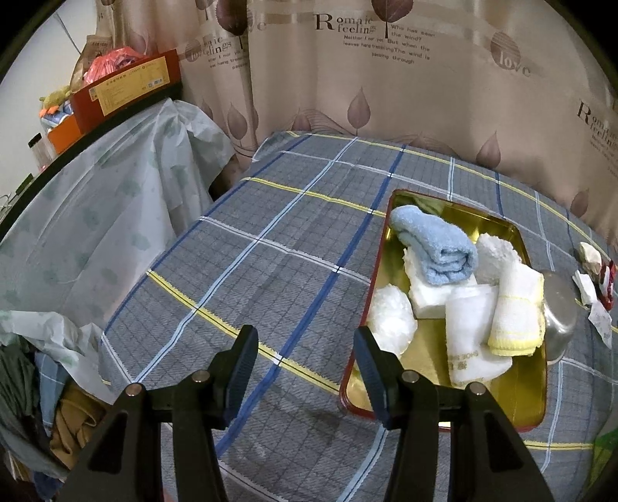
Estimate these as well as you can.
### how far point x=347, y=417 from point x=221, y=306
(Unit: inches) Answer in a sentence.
Measured in 3D, the distance from point x=347, y=417 to point x=221, y=306 is 6.1 inches.

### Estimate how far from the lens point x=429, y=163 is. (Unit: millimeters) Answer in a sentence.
Point x=429, y=163 lies at roughly 370 millimeters from the camera.

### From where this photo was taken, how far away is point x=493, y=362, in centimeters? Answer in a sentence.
The distance from the camera to point x=493, y=362 is 12.9 centimeters.

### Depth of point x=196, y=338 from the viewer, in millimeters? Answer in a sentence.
From where the picture was taken, point x=196, y=338 is about 202 millimeters away.

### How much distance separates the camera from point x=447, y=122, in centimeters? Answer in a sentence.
Seen from the camera, point x=447, y=122 lies at a depth of 33.1 centimeters.

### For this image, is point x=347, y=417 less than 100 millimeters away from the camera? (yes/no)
no

